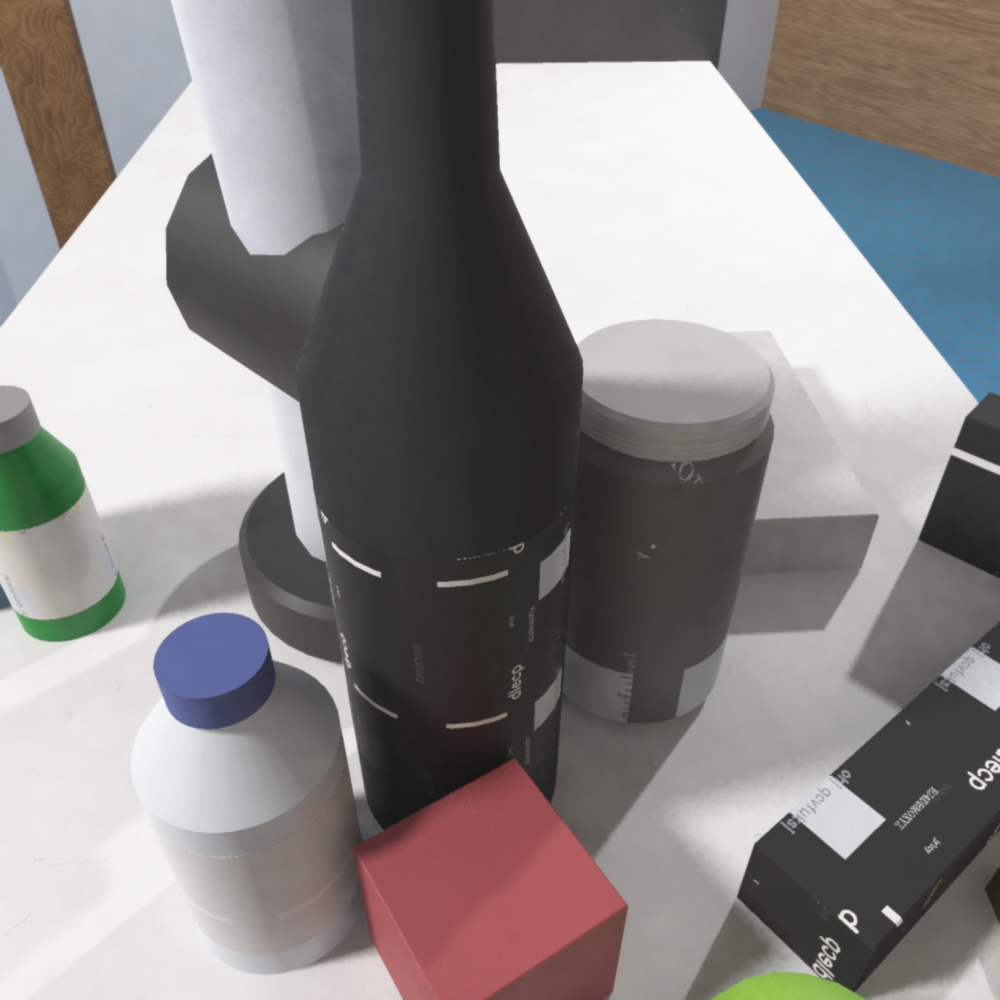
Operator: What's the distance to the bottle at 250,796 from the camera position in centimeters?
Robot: approximately 24.8 cm
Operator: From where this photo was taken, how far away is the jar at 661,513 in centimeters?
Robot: approximately 30.1 cm
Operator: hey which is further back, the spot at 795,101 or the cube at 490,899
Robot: the spot at 795,101
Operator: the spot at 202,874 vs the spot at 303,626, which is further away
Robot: the spot at 303,626
